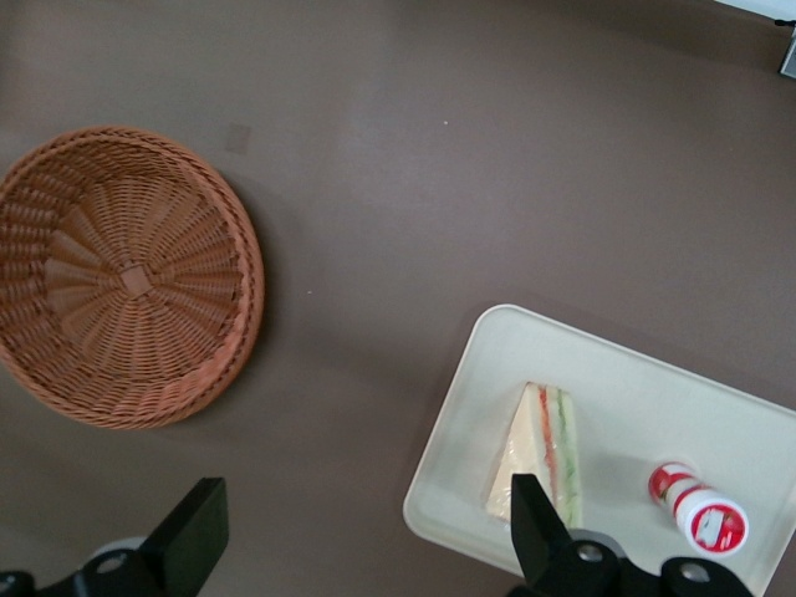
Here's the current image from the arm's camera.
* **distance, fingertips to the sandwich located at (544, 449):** 0.331 meters
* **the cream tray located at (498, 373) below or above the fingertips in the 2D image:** Above
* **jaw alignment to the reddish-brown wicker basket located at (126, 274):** Left by 0.275 meters and up by 0.028 meters
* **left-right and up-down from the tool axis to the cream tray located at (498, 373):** Right by 0.114 meters and down by 0.073 meters
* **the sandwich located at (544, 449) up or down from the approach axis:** Down
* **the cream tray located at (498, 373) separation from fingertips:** 0.354 meters
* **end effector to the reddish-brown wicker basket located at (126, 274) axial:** 0.350 meters
